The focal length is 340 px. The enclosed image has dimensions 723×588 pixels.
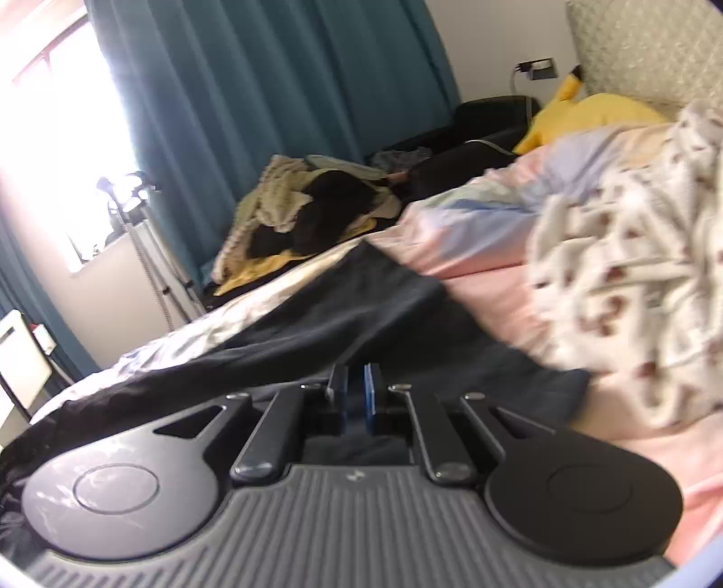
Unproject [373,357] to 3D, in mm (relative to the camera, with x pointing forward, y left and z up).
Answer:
(386, -22, -74)

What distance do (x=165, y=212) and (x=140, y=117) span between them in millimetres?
499

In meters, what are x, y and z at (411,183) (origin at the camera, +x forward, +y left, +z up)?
(1.065, -0.189, 0.363)

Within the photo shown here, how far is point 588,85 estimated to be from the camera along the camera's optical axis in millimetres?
703

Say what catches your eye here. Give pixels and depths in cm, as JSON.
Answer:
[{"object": "black garment", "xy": [362, 308], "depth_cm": 47.5}, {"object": "patterned blanket", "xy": [632, 281], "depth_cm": 23.0}]

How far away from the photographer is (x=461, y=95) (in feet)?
5.064

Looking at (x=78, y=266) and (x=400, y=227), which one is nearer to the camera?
(x=400, y=227)

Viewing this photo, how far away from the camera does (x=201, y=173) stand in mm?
1405

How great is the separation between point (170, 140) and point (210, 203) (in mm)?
379

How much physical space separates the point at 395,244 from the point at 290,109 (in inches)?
47.59

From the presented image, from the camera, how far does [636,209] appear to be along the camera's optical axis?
26.4cm

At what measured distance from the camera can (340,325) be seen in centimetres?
45.7

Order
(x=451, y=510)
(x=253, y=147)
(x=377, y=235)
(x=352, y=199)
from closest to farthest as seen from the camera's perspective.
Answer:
1. (x=451, y=510)
2. (x=377, y=235)
3. (x=352, y=199)
4. (x=253, y=147)

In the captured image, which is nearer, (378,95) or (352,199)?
(352,199)

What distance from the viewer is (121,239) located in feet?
4.765

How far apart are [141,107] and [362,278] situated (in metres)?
1.479

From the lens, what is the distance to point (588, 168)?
43.7 cm

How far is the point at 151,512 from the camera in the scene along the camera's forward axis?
40mm
